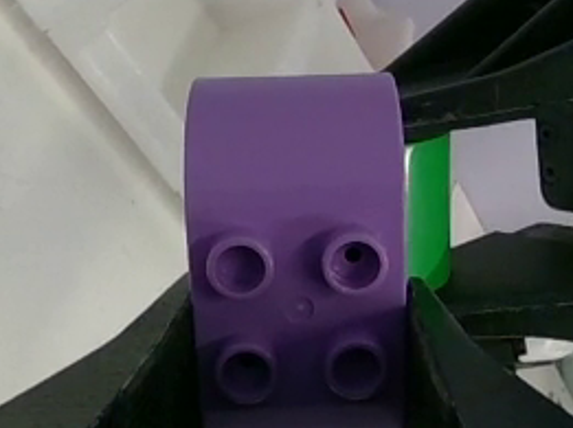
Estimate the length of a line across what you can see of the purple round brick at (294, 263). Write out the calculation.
True span ≈ 3.1 cm
Endpoints: (189, 266), (404, 260)
Apparent span = √((404 − 189)² + (266 − 260)²) = 215 px
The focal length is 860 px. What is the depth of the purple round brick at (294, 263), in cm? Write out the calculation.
Distance = focal length × true span ÷ apparent span = 860 × 3.1 ÷ 215 = 12.4 cm
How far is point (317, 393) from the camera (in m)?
0.128
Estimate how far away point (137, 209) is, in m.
0.515
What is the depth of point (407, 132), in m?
0.161
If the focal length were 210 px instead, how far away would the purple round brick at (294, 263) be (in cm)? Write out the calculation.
Distance = focal length × true span ÷ apparent span = 210 × 3.1 ÷ 215 = 3.0 cm
